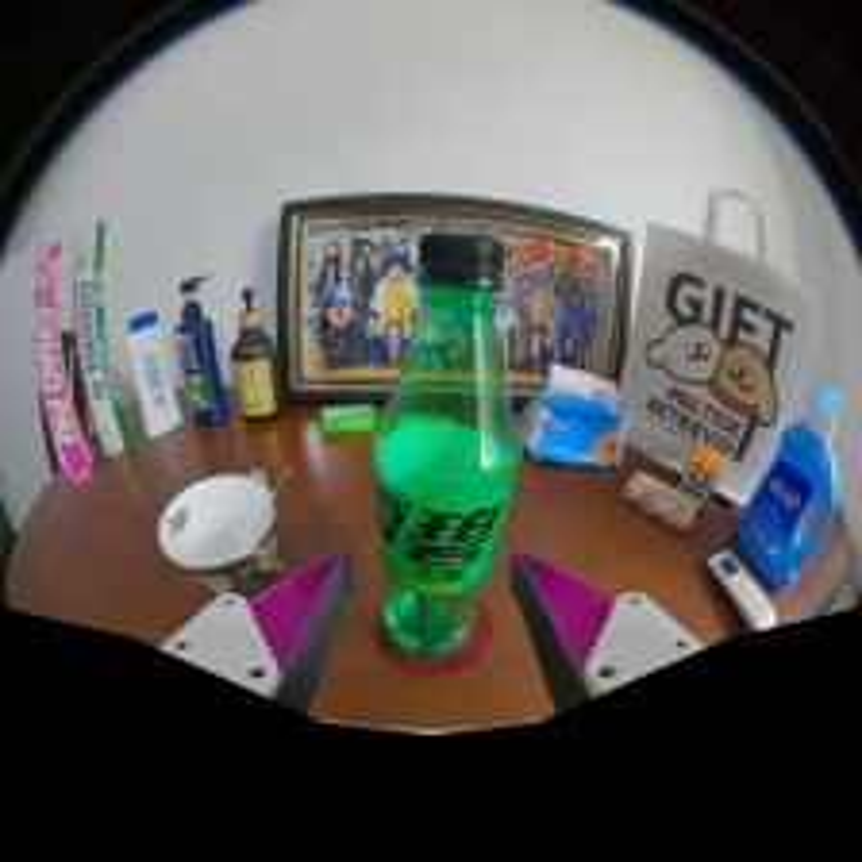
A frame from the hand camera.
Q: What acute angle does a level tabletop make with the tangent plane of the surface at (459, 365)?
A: 78°
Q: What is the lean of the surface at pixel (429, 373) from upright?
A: 14°
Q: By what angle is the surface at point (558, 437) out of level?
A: 67°
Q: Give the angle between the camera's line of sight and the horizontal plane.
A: 29°
